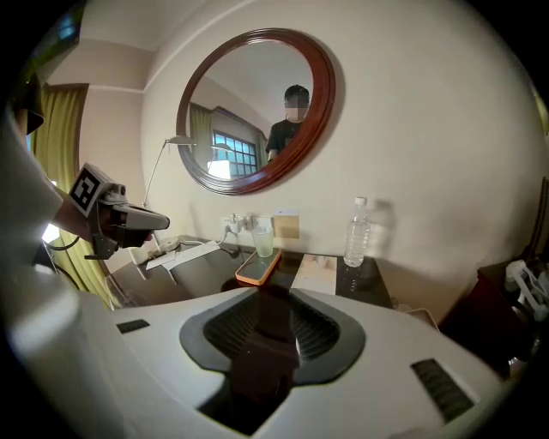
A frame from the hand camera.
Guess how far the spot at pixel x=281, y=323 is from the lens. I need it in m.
About 0.241 metres

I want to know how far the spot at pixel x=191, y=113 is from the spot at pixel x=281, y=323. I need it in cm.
About 95.2 centimetres

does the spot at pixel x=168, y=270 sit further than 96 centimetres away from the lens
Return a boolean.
False

